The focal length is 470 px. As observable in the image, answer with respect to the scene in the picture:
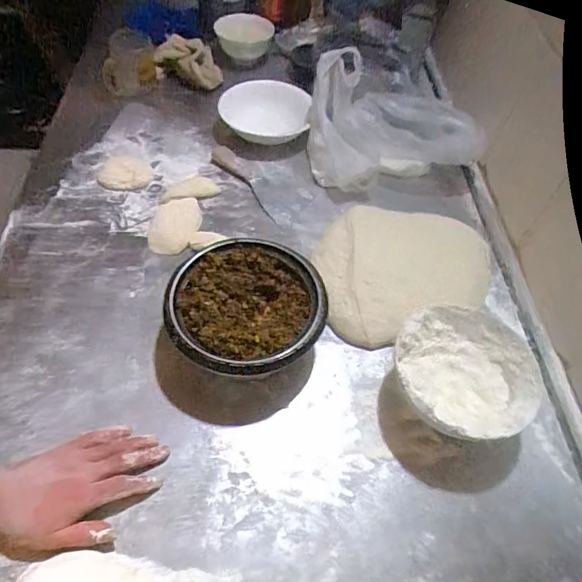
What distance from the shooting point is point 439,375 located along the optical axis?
58.0 centimetres

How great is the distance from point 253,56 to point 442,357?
0.776 meters

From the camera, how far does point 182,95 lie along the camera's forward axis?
38.40 inches

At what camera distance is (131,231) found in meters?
0.736

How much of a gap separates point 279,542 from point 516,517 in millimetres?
269

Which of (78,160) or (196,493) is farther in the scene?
(78,160)

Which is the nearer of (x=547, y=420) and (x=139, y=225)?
(x=547, y=420)

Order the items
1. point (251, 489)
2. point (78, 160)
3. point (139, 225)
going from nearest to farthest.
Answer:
1. point (251, 489)
2. point (139, 225)
3. point (78, 160)

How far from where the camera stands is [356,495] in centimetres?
52.6

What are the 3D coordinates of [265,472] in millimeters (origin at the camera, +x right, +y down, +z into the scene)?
(-29, 207, 534)

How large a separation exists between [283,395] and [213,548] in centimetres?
19.2

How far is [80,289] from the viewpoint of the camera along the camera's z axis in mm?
667

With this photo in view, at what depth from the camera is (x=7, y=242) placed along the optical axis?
27.83 inches

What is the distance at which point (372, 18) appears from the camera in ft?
2.791

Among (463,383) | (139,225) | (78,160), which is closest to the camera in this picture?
(463,383)

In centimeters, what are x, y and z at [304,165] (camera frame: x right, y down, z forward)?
(2.3, -21.8, 81.5)

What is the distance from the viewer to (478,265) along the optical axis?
0.710m

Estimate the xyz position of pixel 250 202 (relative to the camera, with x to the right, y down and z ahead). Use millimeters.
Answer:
(-68, -147, 780)

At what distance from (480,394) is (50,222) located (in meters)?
0.679

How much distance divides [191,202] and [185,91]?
0.353m

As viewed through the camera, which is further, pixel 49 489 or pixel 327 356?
pixel 327 356

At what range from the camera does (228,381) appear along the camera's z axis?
0.603 meters

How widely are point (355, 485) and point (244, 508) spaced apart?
127 millimetres
